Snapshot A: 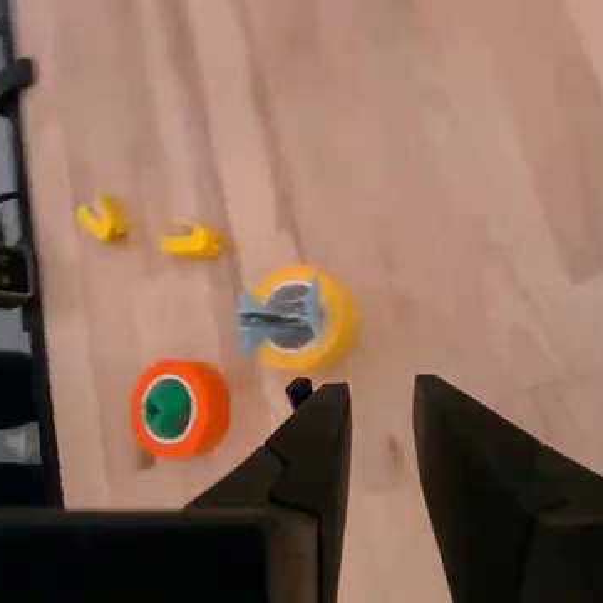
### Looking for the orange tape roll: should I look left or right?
left

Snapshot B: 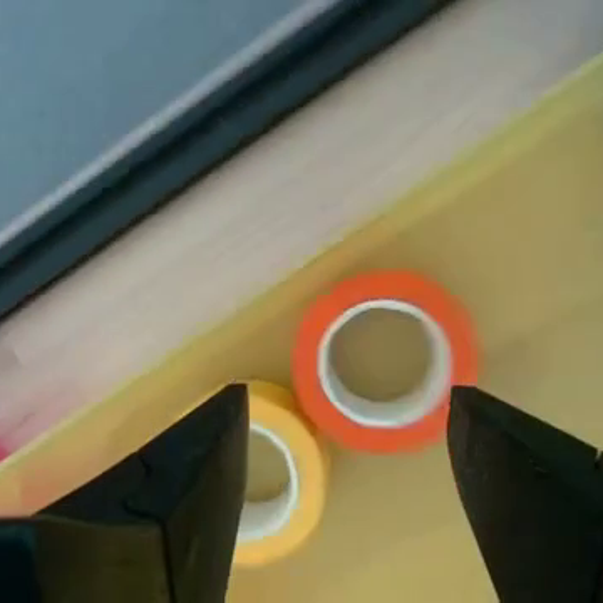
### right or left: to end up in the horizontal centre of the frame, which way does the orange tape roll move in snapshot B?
left

